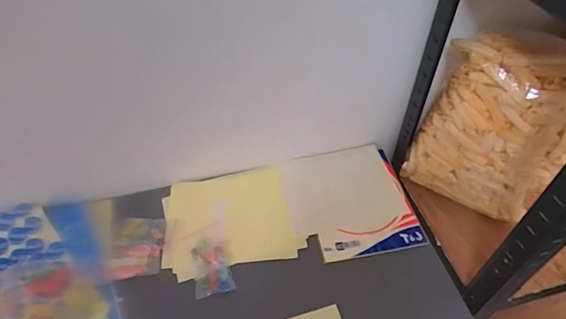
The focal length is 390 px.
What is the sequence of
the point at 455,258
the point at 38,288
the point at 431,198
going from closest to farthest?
the point at 38,288, the point at 455,258, the point at 431,198

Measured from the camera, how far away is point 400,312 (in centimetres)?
56.1

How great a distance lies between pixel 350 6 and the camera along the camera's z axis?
1.995 ft

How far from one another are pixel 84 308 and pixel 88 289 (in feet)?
0.08

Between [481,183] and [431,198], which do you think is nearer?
[481,183]

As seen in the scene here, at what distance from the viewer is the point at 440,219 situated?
663mm

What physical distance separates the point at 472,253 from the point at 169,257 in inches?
18.27

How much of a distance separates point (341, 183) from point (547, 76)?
12.92 inches

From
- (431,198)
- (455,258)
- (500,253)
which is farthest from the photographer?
(431,198)

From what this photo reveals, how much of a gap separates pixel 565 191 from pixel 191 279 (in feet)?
1.53

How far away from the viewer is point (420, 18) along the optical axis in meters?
0.65

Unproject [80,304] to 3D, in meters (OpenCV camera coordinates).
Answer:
(-0.274, 0.196, 0.534)

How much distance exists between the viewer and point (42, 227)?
58.8cm

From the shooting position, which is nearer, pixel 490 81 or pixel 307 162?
pixel 490 81

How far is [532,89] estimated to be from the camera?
0.49 metres

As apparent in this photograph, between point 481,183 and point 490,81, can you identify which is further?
point 481,183

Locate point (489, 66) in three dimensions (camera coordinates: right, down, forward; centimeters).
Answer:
(26.8, -12.1, 51.1)

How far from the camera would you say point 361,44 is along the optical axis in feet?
2.14

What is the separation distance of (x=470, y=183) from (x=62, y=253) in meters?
0.62

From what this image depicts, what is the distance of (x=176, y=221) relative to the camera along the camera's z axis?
0.63 m

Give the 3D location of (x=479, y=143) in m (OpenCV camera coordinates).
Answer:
(0.276, -0.022, 0.553)

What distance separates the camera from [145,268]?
0.57 meters

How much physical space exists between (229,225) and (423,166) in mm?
333
